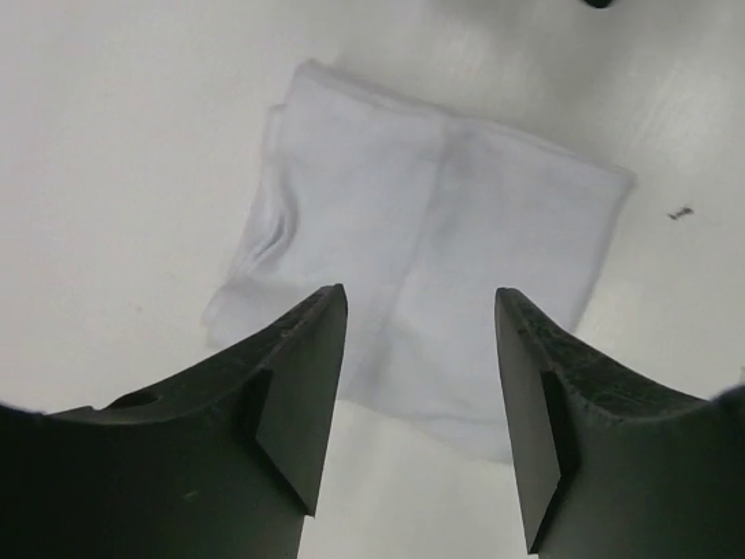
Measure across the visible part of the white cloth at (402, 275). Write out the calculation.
Real span ≈ 16.5 cm
Opposite edges: (354, 400), (464, 118)
Span in pixels = sqrt((464 - 354)^2 + (400 - 118)^2) = 303 px
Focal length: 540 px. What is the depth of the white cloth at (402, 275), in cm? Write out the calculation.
Distance from the camera = focal length * real span / span in pixels = 540 * 16.5 / 303 = 29.4 cm
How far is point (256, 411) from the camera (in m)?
0.080
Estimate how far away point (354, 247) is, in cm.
28.8
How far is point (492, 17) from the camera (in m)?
0.270
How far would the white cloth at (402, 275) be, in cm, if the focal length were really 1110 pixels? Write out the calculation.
Distance from the camera = focal length * real span / span in pixels = 1110 * 16.5 / 303 = 60.4 cm
